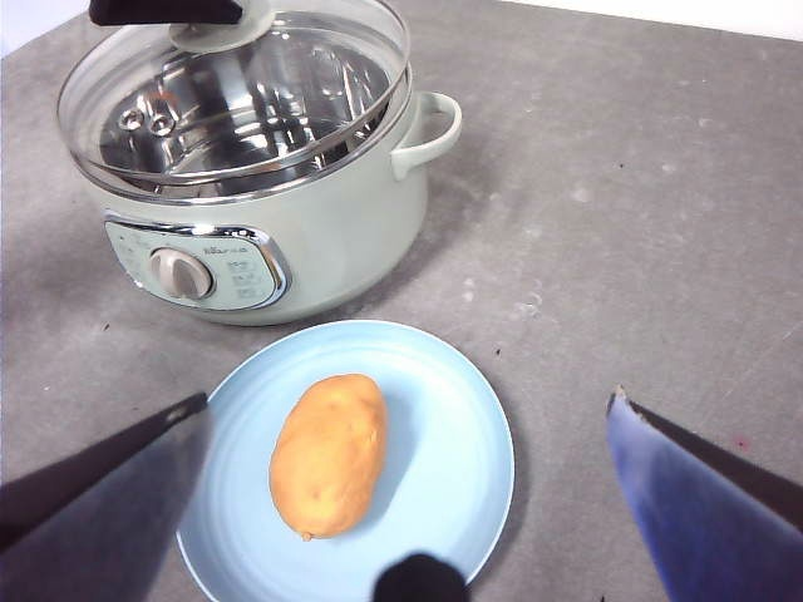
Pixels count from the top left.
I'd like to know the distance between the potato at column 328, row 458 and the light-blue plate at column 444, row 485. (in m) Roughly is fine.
0.08 meters
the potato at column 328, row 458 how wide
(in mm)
60 millimeters
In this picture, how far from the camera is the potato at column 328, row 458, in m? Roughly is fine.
0.30 meters
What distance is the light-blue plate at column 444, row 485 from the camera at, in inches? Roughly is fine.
13 inches
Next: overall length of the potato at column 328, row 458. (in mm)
93 millimeters
